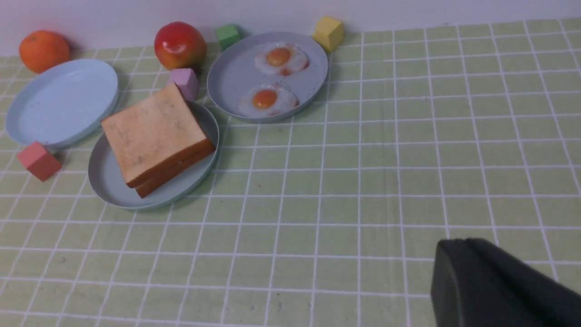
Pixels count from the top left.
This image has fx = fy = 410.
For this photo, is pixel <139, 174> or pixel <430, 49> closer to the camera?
Pixel <139, 174>.
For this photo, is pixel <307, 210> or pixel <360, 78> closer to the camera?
Pixel <307, 210>.
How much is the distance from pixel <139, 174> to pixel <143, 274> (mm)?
124 mm.
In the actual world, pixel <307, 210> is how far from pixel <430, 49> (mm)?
319 mm.
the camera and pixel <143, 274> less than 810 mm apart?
Yes.
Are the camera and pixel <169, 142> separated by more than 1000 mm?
No.
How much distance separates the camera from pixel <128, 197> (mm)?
553 mm.
